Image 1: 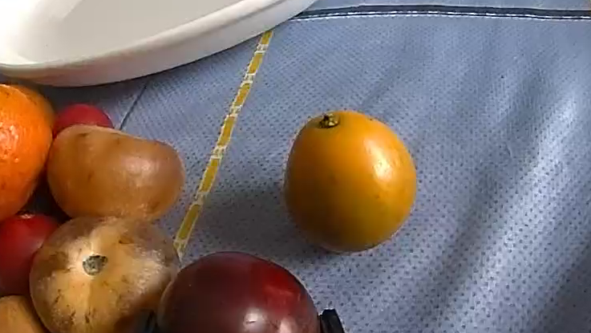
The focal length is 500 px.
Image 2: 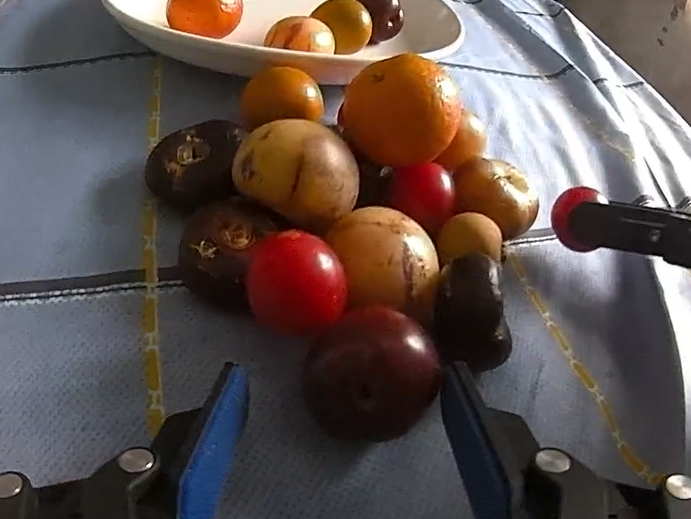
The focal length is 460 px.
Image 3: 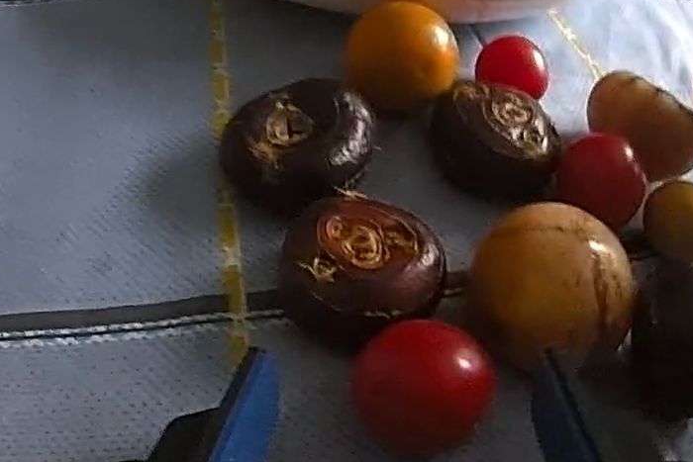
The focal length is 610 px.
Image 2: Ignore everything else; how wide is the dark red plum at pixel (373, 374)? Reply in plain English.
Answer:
Close to 0.039 meters.
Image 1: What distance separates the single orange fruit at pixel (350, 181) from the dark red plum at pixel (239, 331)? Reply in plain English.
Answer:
Straight line: 0.048 meters.
